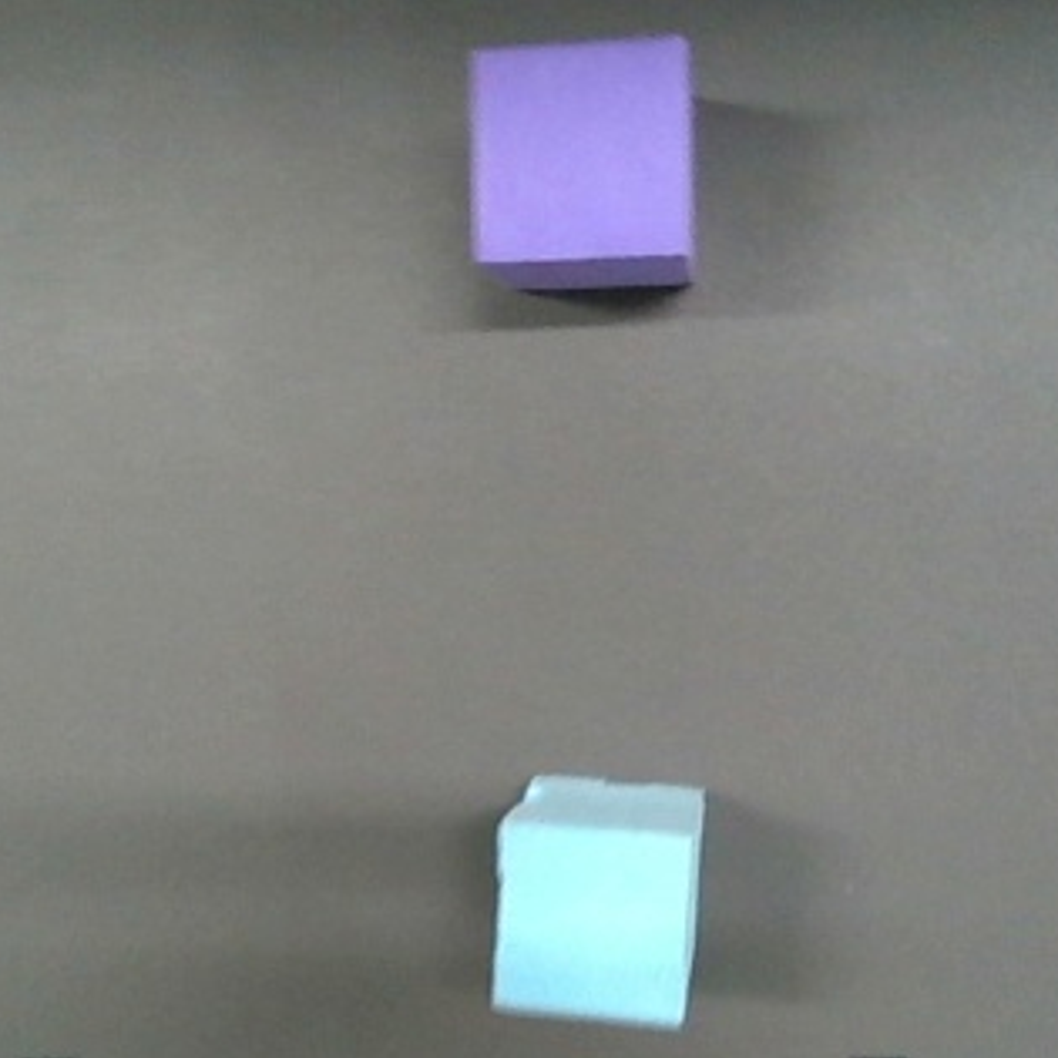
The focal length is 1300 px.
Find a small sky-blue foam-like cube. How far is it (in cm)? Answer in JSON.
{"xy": [596, 858], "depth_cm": 38.3}
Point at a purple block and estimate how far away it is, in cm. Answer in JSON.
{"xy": [579, 122], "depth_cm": 37.2}
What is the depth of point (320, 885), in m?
0.473
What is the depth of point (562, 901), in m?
0.384
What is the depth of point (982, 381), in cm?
41.5
